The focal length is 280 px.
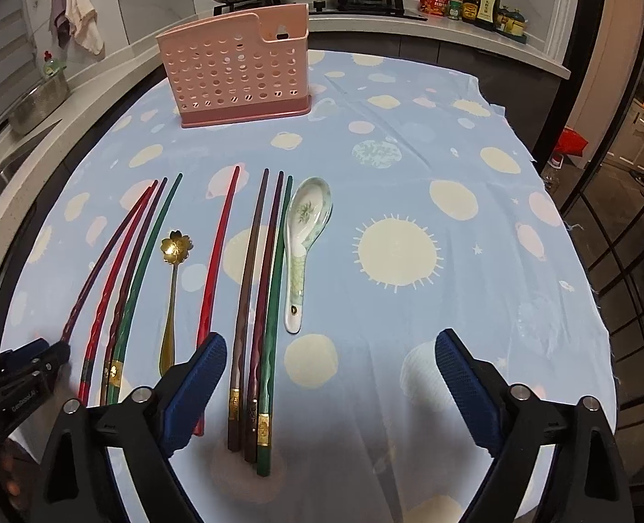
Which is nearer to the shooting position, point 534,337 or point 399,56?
point 534,337

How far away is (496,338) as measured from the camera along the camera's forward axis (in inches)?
6.57

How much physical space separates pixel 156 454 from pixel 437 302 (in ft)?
0.604

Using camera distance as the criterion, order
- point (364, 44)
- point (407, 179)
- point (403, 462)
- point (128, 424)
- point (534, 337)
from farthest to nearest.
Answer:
point (364, 44) → point (407, 179) → point (534, 337) → point (403, 462) → point (128, 424)

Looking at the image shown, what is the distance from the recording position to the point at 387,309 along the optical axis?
185mm

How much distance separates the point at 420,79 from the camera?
40.5 centimetres

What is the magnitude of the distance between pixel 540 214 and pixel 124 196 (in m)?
0.460

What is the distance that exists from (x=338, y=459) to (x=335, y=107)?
1.242ft

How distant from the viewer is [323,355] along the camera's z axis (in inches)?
6.66

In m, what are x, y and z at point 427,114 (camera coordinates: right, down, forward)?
(0.141, -0.199, 0.328)

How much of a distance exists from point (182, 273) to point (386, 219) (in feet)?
0.560

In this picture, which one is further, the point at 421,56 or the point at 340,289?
the point at 421,56

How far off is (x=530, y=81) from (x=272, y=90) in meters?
0.931

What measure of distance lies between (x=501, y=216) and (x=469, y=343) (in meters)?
0.135

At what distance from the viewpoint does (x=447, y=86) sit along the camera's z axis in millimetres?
395

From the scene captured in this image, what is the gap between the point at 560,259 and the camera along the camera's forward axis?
201 mm

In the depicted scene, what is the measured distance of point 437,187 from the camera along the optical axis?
248 millimetres

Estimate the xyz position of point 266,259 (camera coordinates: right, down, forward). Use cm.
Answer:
(-4.1, -0.1, 20.9)

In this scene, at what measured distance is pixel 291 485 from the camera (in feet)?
0.409

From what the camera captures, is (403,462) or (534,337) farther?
(534,337)

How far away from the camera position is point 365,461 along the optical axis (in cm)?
13.2

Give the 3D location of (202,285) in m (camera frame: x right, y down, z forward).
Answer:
(-0.089, 0.018, 0.199)

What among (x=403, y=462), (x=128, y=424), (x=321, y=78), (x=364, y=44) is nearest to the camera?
(x=128, y=424)
